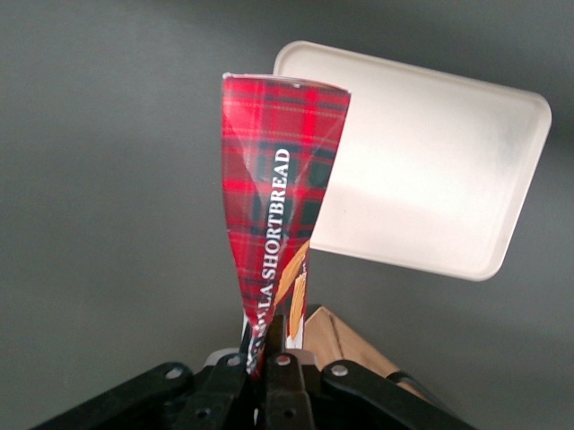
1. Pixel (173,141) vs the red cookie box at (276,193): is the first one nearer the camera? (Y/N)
N
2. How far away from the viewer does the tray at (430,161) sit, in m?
around 0.483 m
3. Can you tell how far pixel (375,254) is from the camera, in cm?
around 51.0 cm
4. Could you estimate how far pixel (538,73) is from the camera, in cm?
around 46.0 cm
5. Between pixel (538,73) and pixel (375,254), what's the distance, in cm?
around 32.5 cm
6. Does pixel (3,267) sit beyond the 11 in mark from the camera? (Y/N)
Y
